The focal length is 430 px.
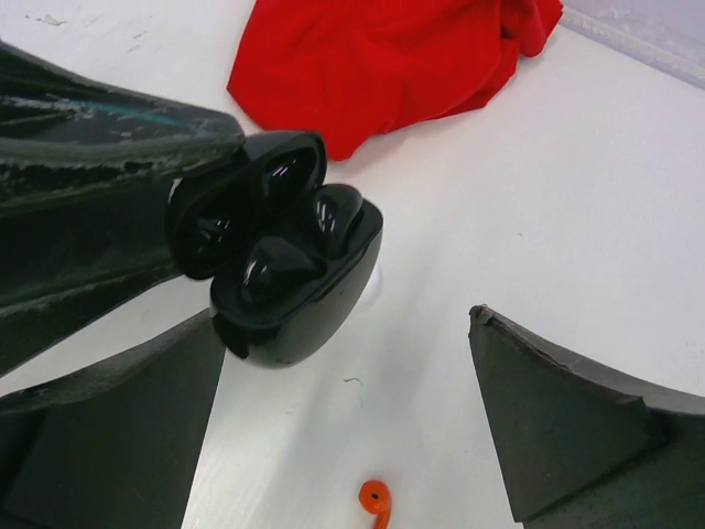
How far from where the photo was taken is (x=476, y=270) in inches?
11.19

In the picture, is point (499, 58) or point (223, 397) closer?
point (223, 397)

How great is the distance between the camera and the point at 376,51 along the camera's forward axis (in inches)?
11.11

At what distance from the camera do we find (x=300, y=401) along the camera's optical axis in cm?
23.5

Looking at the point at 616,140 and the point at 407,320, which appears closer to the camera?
the point at 407,320

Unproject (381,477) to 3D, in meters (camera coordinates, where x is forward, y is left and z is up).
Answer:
(0.225, -0.015, -0.111)

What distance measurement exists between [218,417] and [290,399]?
3.8 centimetres

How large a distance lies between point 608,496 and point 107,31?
41.2 cm

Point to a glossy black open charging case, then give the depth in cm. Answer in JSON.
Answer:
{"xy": [289, 289], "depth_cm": 8.8}

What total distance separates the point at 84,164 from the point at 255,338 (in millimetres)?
43

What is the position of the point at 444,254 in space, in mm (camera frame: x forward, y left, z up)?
(286, -61, 8)

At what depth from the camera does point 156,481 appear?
0.096 metres

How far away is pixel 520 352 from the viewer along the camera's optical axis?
0.105m

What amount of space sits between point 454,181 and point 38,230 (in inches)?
10.68

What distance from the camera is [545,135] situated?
345 millimetres

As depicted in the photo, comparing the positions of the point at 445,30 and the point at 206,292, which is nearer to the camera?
the point at 206,292

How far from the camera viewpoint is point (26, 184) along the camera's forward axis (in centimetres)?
7.2

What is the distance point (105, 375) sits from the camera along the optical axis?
86mm
